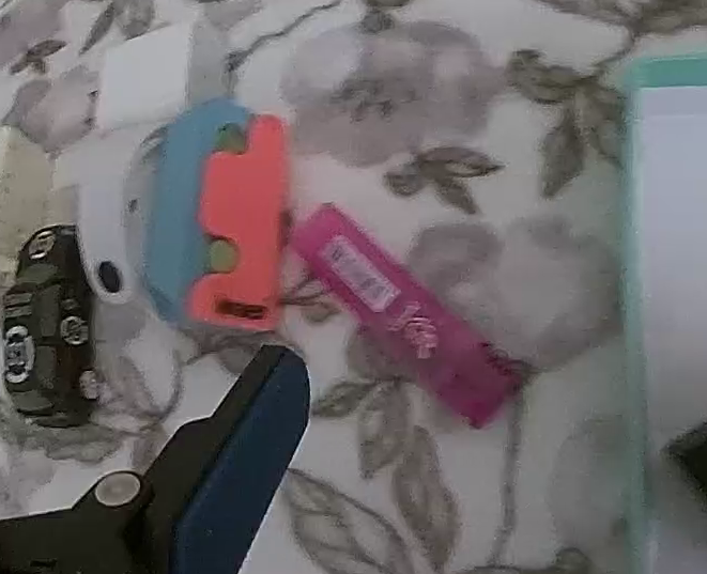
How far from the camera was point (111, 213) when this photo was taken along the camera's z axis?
18.5cm

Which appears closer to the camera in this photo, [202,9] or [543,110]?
[543,110]

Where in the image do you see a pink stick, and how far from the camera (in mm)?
(413,329), 183 mm

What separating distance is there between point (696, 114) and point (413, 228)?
0.094m

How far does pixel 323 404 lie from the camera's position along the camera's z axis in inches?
7.80

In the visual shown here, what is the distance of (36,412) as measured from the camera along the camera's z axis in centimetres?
21.3

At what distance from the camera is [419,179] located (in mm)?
204

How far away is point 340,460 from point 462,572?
48mm

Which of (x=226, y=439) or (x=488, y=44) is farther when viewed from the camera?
(x=488, y=44)

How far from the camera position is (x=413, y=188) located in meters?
0.204

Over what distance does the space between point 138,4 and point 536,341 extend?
22.3 centimetres

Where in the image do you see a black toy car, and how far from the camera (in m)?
(51,325), 0.214 m

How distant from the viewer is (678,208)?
172mm

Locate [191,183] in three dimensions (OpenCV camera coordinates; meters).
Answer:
(-0.049, -0.029, 0.191)

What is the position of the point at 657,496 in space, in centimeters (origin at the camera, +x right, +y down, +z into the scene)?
(7.7, 6.0, 15.8)

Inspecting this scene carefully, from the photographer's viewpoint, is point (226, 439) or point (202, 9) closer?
point (226, 439)

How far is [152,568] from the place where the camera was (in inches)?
2.94

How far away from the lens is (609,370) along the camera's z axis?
17.3 cm

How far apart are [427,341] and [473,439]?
0.031 metres
